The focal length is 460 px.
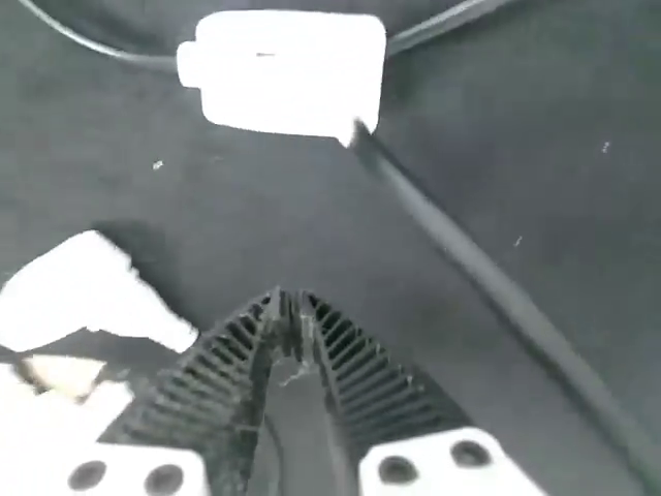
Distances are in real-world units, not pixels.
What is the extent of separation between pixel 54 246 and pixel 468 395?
17.5 cm

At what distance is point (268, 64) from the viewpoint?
0.12m

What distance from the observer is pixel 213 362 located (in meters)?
0.10

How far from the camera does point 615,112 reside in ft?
0.44

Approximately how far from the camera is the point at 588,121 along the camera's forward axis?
0.14 meters

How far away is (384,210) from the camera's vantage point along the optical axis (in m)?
0.16

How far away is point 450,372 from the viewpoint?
0.19 m

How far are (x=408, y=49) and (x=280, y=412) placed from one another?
0.16 m

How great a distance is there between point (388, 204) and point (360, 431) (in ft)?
0.29

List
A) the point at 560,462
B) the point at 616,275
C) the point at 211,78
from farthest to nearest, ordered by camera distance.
the point at 560,462 → the point at 616,275 → the point at 211,78

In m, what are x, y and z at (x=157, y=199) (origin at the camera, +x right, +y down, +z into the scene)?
(-0.065, -0.017, 0.166)

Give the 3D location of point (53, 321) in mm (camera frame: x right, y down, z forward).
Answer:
(-117, 30, 190)

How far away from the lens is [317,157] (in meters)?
0.15

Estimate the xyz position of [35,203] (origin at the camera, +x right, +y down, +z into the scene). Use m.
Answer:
(-0.112, -0.017, 0.172)

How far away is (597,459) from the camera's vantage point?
20.3 centimetres

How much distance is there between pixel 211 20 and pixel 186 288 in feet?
0.33

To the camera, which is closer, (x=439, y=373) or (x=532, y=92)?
(x=532, y=92)

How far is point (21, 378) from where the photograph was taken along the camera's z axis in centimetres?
21.4

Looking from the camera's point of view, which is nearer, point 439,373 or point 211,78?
point 211,78

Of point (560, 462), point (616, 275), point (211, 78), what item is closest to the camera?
point (211, 78)

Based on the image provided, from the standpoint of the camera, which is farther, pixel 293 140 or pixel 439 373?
pixel 439 373

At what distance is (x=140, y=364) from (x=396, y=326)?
112 millimetres

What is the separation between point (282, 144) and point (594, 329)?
0.13 meters
